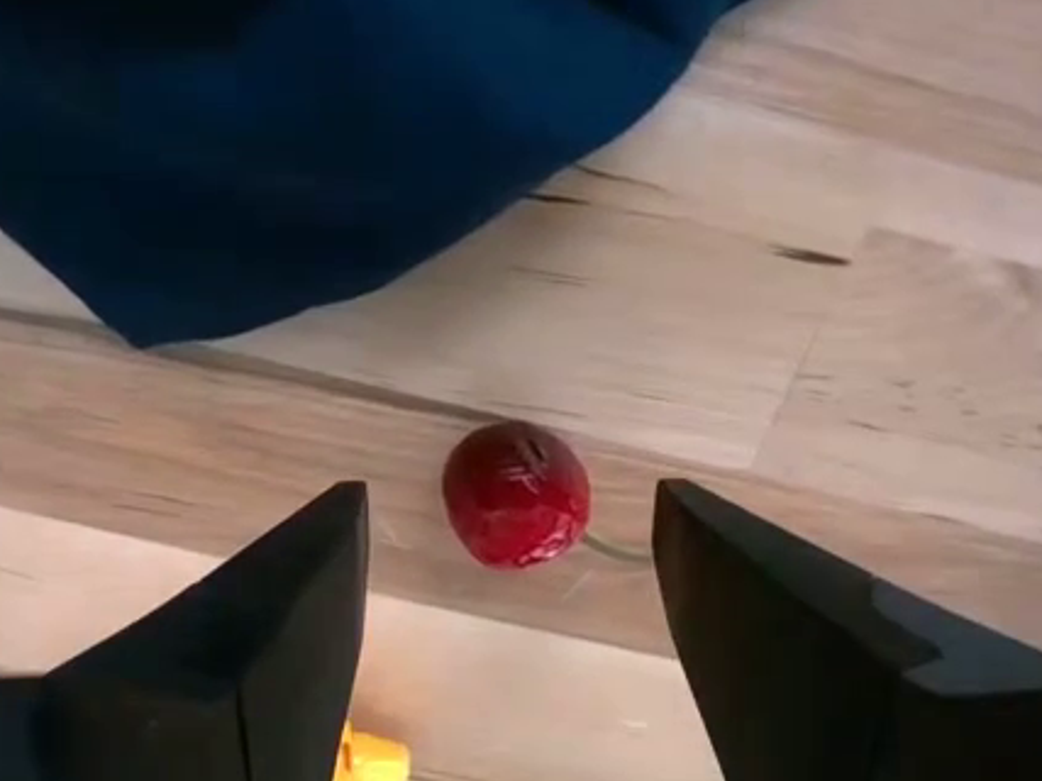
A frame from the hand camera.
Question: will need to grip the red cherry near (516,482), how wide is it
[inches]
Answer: 0.9 inches

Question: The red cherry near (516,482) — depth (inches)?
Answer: 4.7 inches

